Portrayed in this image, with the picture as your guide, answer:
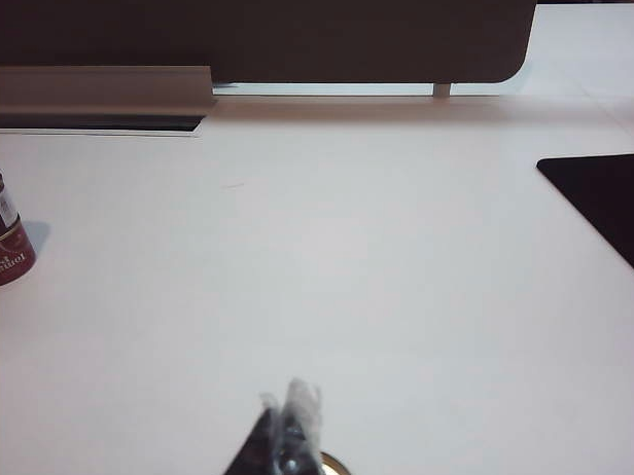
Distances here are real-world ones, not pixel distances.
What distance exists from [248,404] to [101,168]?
0.36 meters

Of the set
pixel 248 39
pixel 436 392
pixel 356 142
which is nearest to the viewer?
pixel 436 392

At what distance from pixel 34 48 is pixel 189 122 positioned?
0.28 m

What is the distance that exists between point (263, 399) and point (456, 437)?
10.5cm

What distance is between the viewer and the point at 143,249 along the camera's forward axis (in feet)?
1.28

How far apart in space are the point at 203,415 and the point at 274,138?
0.39 m

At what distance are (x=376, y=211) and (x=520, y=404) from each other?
0.21m

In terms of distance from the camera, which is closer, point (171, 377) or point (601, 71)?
point (171, 377)

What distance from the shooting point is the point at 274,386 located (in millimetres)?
273

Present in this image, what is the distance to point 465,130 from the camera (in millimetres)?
582

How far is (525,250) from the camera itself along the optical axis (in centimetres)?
37.4

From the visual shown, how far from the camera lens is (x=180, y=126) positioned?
61.3cm

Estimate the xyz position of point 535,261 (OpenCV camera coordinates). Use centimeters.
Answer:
(16.9, 1.9, 36.2)

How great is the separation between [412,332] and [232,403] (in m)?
0.12

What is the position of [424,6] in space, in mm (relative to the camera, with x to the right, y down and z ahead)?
(136, -293, 591)

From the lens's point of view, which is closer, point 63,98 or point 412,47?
point 412,47

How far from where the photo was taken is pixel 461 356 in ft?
0.94

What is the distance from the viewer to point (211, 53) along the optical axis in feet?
2.17

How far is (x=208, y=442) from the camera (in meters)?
0.24

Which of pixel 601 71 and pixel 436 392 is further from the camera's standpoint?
pixel 601 71

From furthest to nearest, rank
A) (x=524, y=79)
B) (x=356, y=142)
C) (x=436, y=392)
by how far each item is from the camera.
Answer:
1. (x=524, y=79)
2. (x=356, y=142)
3. (x=436, y=392)

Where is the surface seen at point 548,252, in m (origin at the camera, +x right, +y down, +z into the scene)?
(0.184, 0.012, 0.371)

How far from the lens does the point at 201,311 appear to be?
0.33 meters
